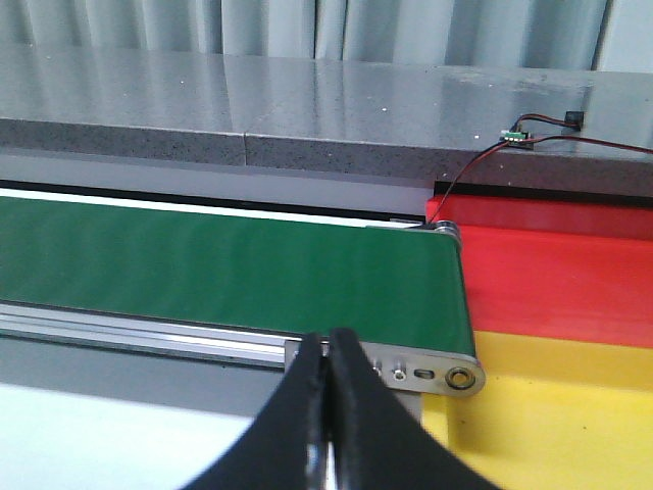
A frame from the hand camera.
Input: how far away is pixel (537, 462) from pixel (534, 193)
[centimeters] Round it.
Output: About 34 cm
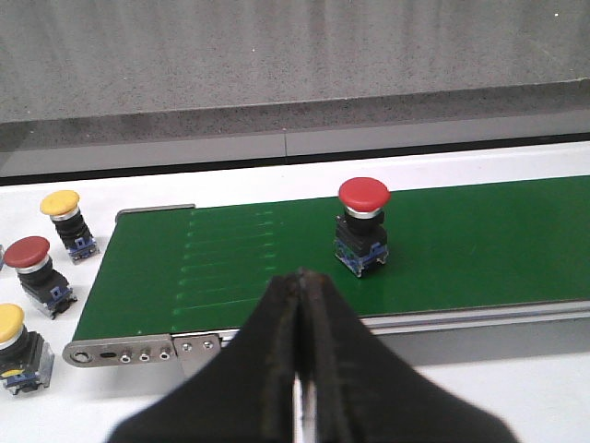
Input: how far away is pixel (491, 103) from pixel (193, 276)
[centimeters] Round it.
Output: About 43 cm
